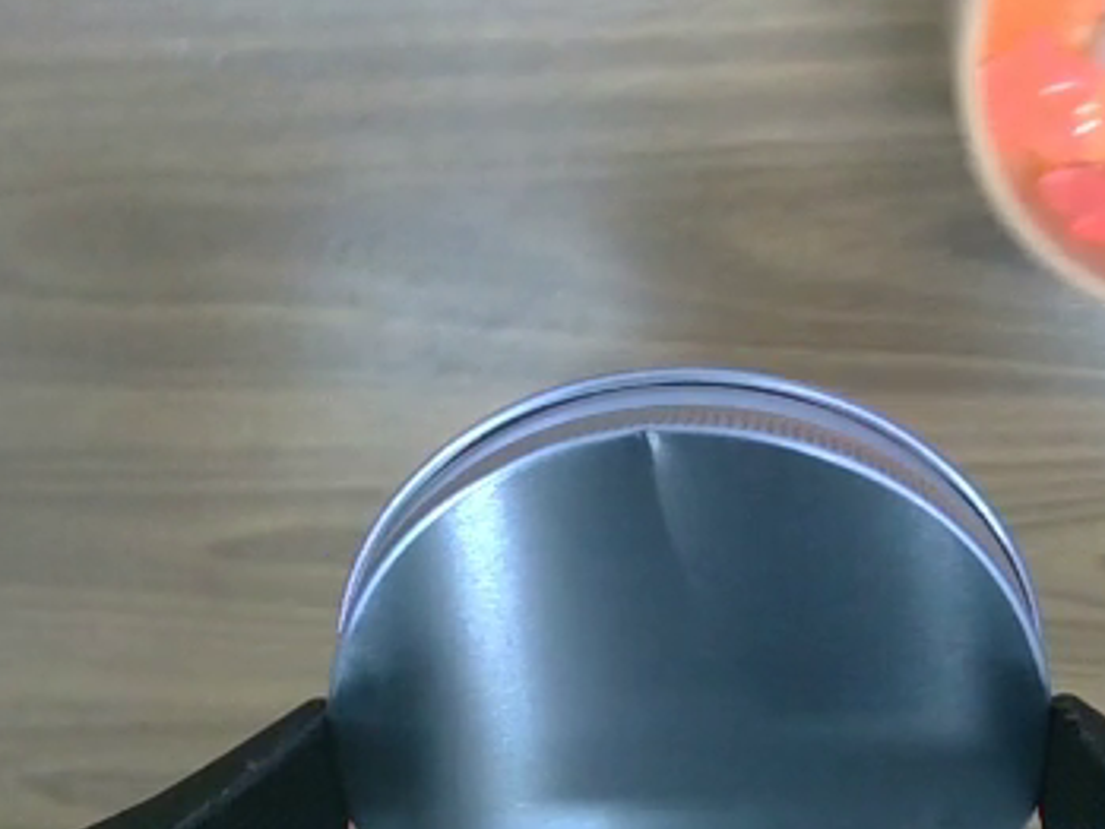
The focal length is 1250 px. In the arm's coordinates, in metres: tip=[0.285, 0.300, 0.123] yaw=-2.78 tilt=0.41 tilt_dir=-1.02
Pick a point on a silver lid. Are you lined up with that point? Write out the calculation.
Silver lid: pixel (694, 697)
Spot straight below the gripper: (692, 727)
Gap right in the image ≈ 0.002 m
Gap up in the image ≈ 0.011 m
Image right, in the arm's axes = (cos(yaw), sin(yaw)) = (cos(-2.78), sin(-2.78)) = (-0.935, -0.354)
Image up, in the arm's axes = (-sin(yaw), cos(yaw)) = (0.354, -0.935)
Move = gap right × image right + gap up × image up = 0.002 × (-0.935, -0.354) + 0.011 × (0.354, -0.935) = (0.002, -0.011) m
Goal = tip + move = (0.285, 0.300) + (0.002, -0.011) = (0.287, 0.289) m
Length of the move = √(0.002² + (-0.011)²) = 0.011 m
Lined up (within 0.02 m)? 0.011 < 0.02, so yes
